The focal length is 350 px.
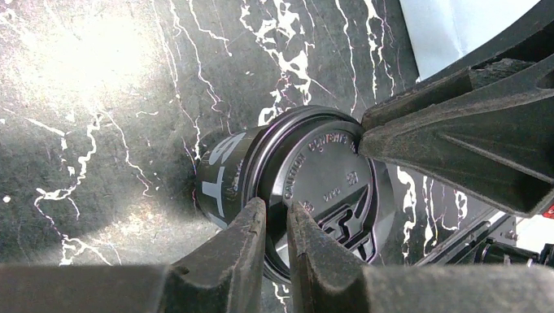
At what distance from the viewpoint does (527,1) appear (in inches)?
9.98

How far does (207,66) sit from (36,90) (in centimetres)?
9.8

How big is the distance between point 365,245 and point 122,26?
18.1 centimetres

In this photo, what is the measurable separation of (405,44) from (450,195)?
0.195 metres

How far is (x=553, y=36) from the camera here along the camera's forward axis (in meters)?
0.135

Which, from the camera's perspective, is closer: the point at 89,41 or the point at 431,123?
the point at 431,123

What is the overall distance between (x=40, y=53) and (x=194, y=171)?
10.6 cm

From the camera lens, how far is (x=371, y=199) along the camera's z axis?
0.181 meters

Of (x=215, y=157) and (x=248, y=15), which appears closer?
(x=215, y=157)

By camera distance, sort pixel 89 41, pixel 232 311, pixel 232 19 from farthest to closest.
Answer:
pixel 232 19, pixel 89 41, pixel 232 311

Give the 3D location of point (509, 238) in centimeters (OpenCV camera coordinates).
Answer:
(34.6, 12.2, 51.1)

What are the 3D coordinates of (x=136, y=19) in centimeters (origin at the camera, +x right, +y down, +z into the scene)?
(-8.2, -8.0, 20.7)

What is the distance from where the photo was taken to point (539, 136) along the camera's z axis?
0.445 ft

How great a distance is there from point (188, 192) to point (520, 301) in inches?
8.58

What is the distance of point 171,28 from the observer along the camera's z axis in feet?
0.717

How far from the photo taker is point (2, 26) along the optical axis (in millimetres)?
172

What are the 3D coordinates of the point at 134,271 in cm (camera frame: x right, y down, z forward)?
(-1.4, 1.1, 3.3)

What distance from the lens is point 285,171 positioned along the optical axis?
14.8cm

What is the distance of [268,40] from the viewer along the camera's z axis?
0.259 metres

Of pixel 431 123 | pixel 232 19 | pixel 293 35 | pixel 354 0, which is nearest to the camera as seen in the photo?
pixel 431 123

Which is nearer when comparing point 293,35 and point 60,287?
point 60,287

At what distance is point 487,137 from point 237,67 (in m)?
0.164

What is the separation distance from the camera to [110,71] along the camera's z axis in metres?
0.201
